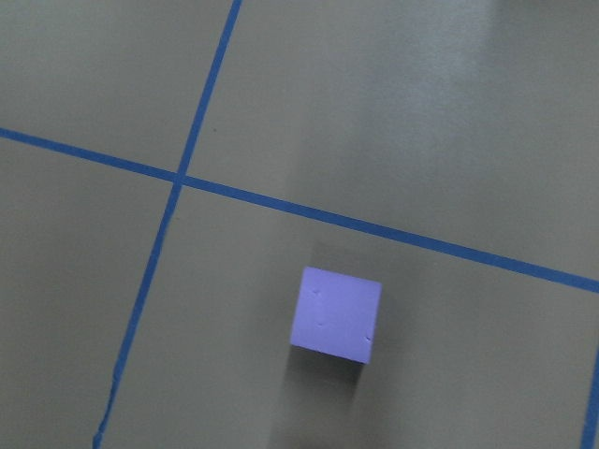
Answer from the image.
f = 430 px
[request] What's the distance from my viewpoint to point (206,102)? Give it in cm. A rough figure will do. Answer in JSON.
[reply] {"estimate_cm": 45}
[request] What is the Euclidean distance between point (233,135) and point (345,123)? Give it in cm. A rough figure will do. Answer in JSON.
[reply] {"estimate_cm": 11}
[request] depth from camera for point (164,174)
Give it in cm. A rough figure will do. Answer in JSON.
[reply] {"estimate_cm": 44}
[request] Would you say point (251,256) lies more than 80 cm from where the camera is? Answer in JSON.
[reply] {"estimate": false}
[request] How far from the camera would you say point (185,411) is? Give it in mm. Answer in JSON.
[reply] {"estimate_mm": 397}
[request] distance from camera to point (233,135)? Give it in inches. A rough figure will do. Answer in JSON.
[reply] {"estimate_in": 17}
